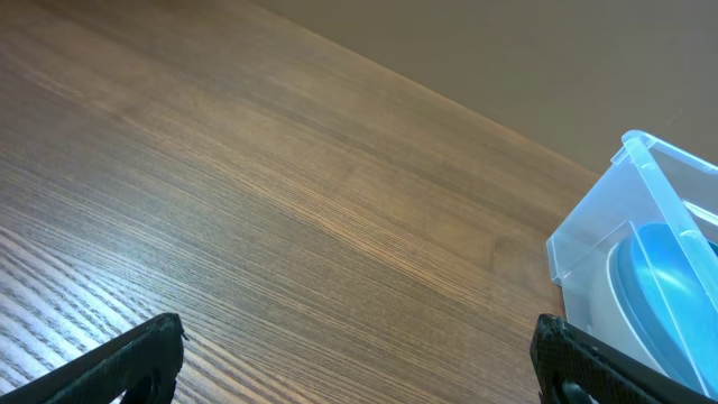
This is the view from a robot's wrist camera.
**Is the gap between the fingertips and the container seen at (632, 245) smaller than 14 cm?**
No.

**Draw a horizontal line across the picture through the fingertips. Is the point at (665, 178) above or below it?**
Above.

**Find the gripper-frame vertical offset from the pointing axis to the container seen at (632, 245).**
Down: 7.7 cm.

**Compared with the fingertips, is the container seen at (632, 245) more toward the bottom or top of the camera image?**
Top.

